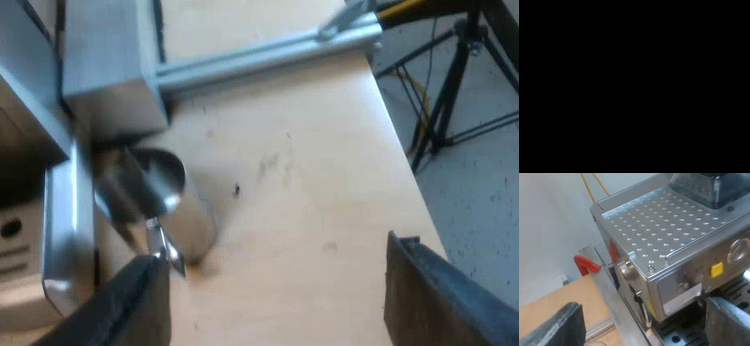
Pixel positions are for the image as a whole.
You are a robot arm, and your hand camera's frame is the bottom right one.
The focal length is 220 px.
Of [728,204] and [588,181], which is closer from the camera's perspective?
[728,204]

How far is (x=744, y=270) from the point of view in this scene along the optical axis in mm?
367

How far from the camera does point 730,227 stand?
31.0 cm

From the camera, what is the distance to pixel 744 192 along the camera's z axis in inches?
14.09

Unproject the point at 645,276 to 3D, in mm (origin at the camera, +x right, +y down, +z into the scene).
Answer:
(11, 15, 292)

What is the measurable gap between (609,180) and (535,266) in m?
0.41

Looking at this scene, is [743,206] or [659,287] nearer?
[659,287]

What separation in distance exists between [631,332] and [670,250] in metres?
0.31

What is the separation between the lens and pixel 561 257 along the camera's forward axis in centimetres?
83.3

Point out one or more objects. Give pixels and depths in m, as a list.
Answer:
- wooden table [562,298]: 0.756 m
- espresso machine [670,241]: 0.318 m
- red clamp [585,265]: 0.767 m
- yellow button [717,269]: 0.326 m
- round dial [738,250]: 0.329 m

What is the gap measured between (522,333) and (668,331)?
462mm

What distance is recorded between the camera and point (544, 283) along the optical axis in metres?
0.84

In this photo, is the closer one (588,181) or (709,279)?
(709,279)

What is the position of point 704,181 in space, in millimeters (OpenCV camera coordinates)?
(104, -130, 341)

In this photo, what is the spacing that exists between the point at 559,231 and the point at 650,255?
0.57 metres

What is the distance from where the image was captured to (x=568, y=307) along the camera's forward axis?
0.11 m

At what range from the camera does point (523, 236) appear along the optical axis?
2.417ft

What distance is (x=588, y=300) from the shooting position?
724mm
